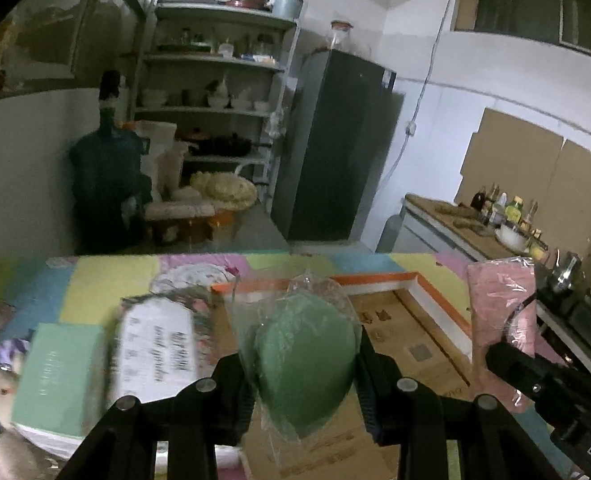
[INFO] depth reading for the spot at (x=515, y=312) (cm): 11.6
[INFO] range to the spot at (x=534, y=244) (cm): 96.0
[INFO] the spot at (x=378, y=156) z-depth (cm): 209.3
